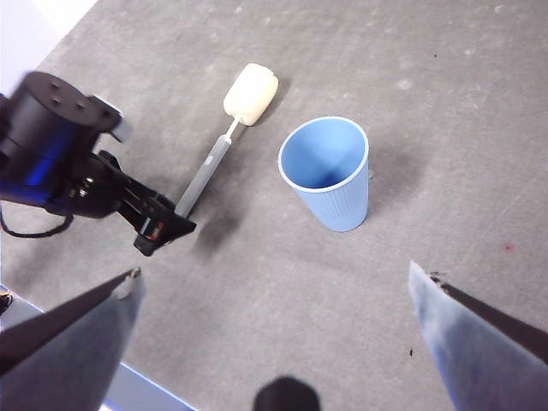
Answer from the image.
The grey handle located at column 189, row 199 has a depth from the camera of 49.6 centimeters.
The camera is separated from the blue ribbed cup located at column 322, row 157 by 40.2 centimeters.
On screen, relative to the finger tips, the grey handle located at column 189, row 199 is higher.
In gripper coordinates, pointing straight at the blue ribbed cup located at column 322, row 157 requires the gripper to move down.
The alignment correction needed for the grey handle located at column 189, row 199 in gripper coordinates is 11.6 centimeters to the left and 10.1 centimeters down.
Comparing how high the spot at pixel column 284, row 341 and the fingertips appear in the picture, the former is lower.
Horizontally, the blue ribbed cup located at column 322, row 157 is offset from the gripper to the right.
